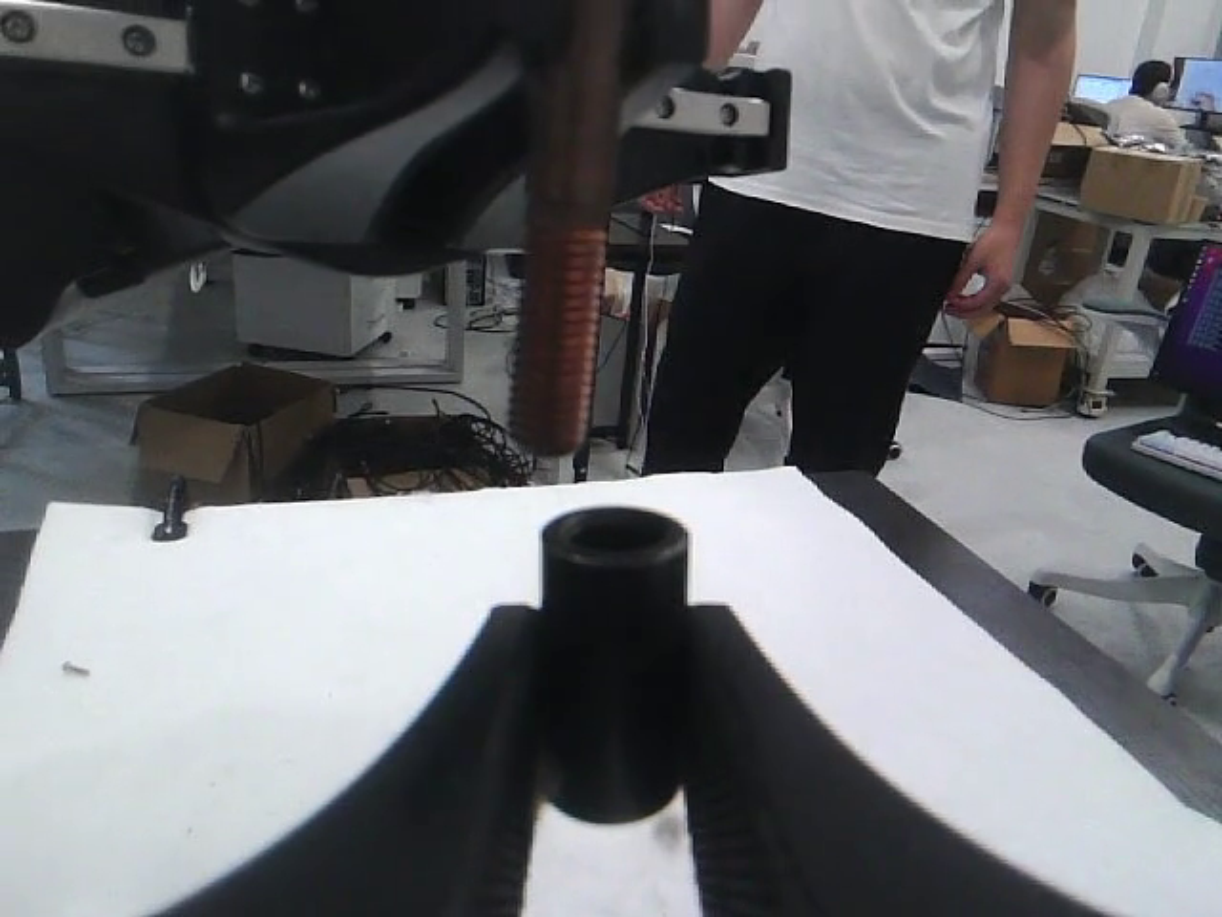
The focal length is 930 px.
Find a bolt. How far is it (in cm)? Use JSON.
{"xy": [138, 39], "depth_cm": 14.0}
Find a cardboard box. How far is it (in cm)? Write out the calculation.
Location: (1020, 362)
Opposite edges: (1014, 404), (1026, 320)
Size in the image = √((1026 - 1014)² + (404 - 320)²) = 85 px
True size ≈ 32.0 cm
Distance = focal length · true size / size in the image = 930 · 32.0 / 85 = 350.1 cm
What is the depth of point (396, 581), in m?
0.634
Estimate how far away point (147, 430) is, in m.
1.992
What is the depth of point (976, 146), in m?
1.165
